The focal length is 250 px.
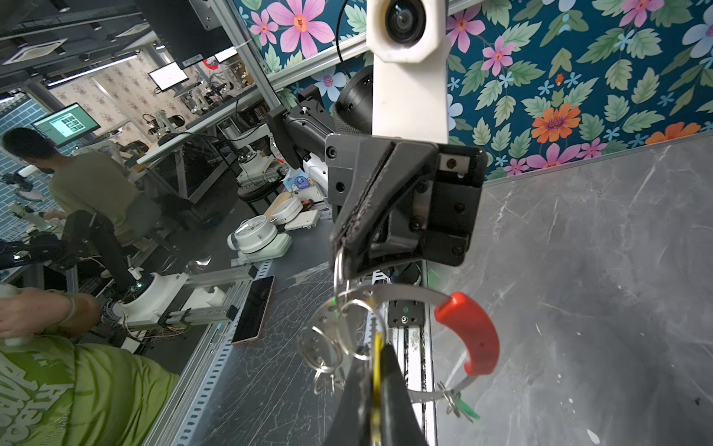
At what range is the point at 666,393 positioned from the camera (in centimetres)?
30.2

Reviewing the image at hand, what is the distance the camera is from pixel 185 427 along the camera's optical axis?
0.490 m

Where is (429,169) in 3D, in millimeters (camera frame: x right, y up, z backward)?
(30, 23, -136)

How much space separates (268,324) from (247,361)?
7.7cm

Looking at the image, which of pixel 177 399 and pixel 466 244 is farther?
pixel 177 399

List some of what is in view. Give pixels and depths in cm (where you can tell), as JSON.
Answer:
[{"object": "phone", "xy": [253, 309], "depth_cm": 62.8}, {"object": "brass-yellow key", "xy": [377, 339], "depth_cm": 8.5}, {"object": "grey ring band", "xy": [405, 293]}, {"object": "green-tagged key", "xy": [464, 407]}]

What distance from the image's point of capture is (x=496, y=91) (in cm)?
58.6

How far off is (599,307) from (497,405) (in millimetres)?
213

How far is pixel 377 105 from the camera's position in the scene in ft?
0.508

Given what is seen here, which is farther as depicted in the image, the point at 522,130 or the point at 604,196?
the point at 522,130

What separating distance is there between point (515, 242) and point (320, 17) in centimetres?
59.4

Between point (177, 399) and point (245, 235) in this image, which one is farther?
point (245, 235)

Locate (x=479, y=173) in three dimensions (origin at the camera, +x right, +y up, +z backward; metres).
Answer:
(0.063, 0.023, -0.150)

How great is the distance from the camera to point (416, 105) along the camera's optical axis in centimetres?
14.6

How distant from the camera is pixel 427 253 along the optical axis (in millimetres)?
162

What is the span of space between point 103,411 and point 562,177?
1219mm

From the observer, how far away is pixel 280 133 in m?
0.396

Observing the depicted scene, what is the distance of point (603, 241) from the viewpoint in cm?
45.1
